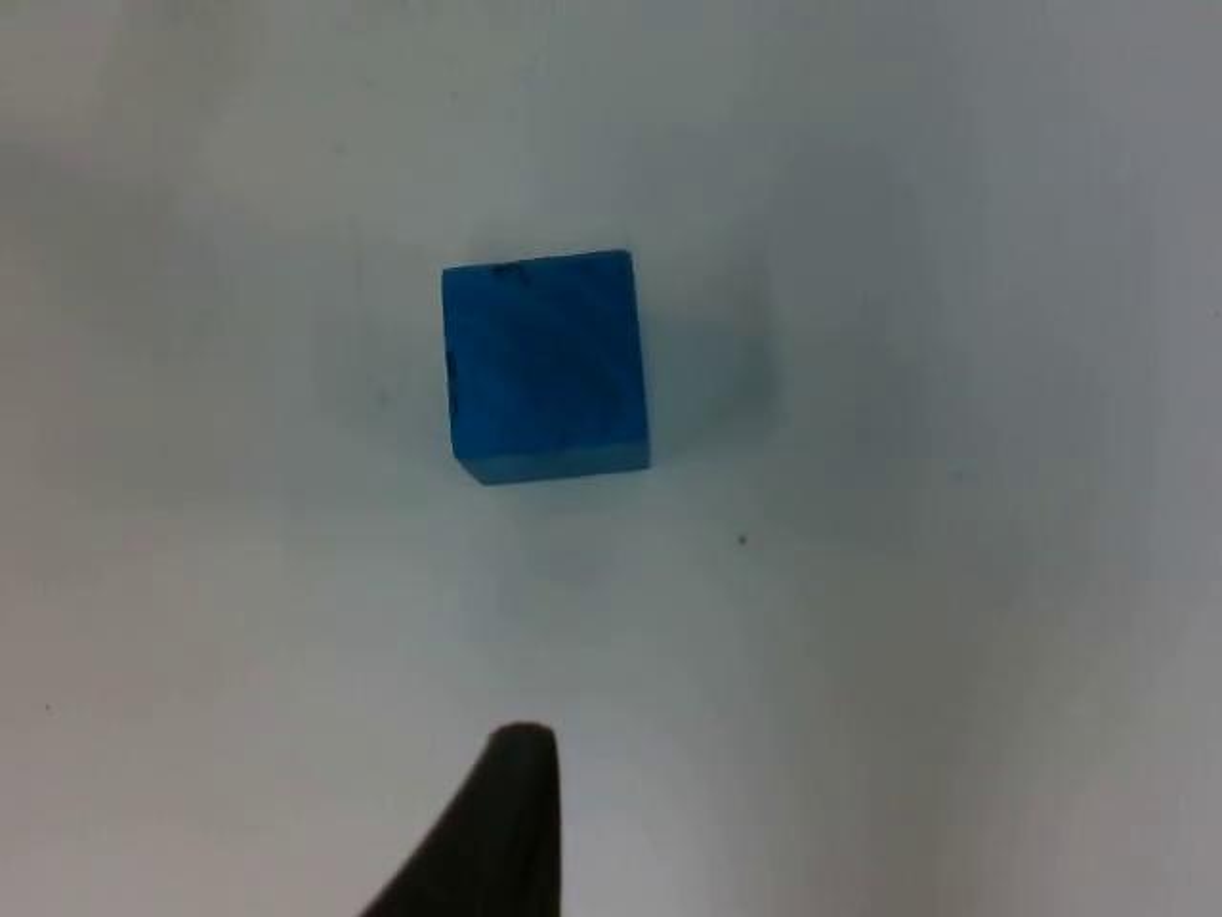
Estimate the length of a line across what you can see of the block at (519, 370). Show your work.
Actual span ≈ 5.0 cm
Edge pixels: (447, 377), (643, 359)
Apparent span = sqrt((643 - 447)^2 + (377 - 359)^2) = 197 px
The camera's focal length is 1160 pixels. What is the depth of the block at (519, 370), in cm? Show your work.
Distance = focal length * actual span / apparent span = 1160 * 5.0 / 197 = 29.4 cm
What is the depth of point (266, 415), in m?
0.348
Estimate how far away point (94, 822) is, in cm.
33.2
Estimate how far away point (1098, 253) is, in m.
0.343
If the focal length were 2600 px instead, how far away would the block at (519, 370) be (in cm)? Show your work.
Distance = focal length * actual span / apparent span = 2600 * 5.0 / 197 = 66.0 cm
